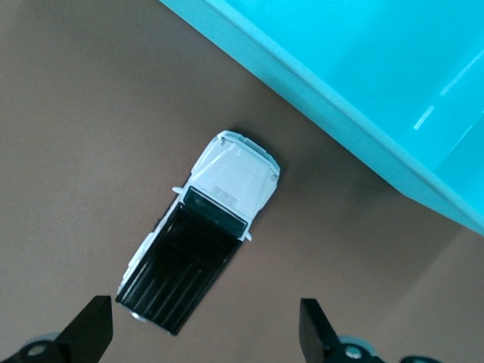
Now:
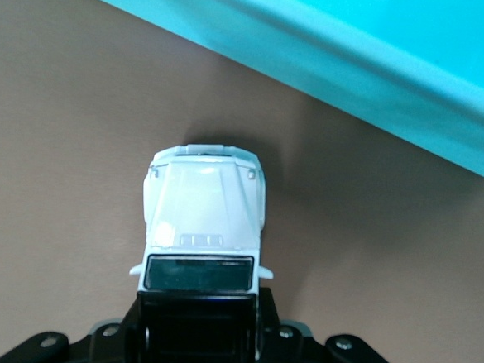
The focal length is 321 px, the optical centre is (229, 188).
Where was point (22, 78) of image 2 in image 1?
[75, 35]
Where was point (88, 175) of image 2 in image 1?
[110, 120]
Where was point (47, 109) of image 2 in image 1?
[90, 63]
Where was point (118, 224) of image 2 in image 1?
[125, 162]
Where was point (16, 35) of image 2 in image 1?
[78, 1]
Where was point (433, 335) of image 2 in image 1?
[334, 286]
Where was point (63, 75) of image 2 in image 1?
[108, 40]
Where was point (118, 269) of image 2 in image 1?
[117, 196]
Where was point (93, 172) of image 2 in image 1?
[115, 118]
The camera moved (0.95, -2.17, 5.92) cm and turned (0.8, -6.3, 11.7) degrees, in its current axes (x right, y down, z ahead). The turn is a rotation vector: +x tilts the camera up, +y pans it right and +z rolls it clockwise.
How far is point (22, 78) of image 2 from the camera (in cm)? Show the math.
Match in image 1: (75, 35)
Lens distortion: small
Corrected for the turn = (75, 35) rotated by (-0.8, 6.3, -11.7) degrees = (92, 77)
Shift in x = 92 - 22 = 70 px
Pixels from centre = 92 - 229 = -137 px
Depth = (focal length * move right - pixels from centre * move ahead) / shift = (321 * 0.95 - (-137) * 5.92) / 70 = (304.95 - (-811.04)) / 70 = 1115.99 / 70 = 15.9 cm
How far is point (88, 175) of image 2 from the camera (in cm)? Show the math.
Match in image 1: (110, 120)
Lens distortion: small
Corrected for the turn = (110, 120) rotated by (-0.8, 6.3, -11.7) degrees = (138, 148)
Shift in x = 138 - 88 = 50 px
Pixels from centre = 138 - 229 = -91 px
Depth = (focal length * move right - pixels from centre * move ahead) / shift = (321 * 0.95 - (-91) * 5.92) / 50 = (304.95 - (-538.72)) / 50 = 843.67 / 50 = 16.9 cm
